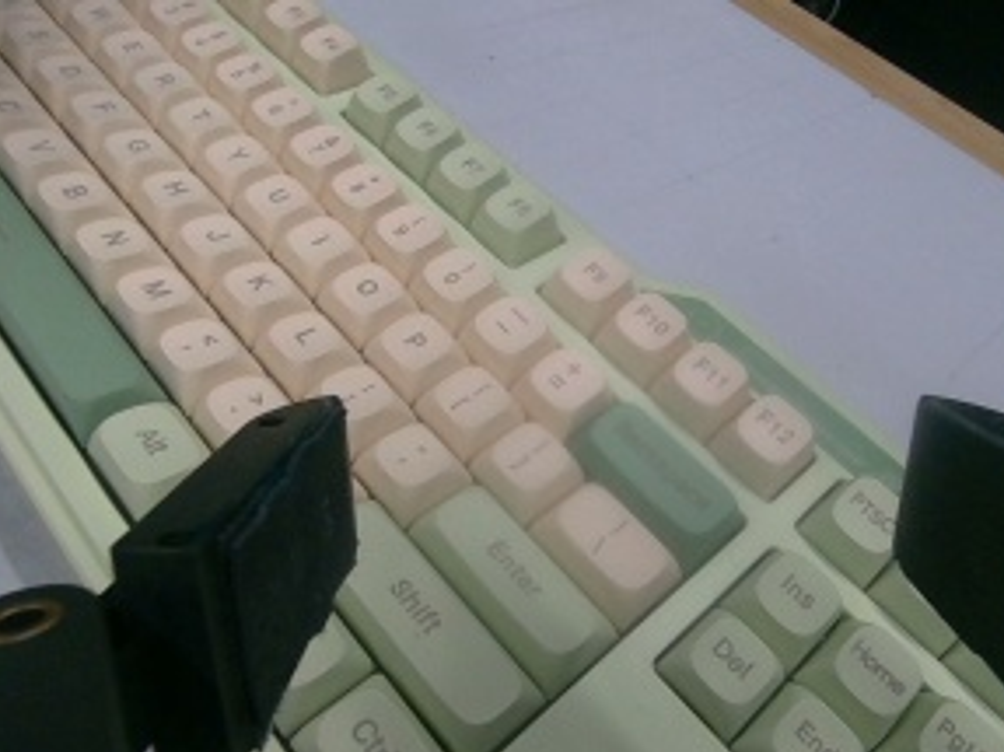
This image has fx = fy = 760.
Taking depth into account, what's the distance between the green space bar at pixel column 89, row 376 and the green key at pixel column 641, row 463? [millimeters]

111 millimetres.

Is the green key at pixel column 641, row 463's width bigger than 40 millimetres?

No.

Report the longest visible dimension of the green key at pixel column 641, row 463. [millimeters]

36 millimetres.

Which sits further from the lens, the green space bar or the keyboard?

The keyboard.

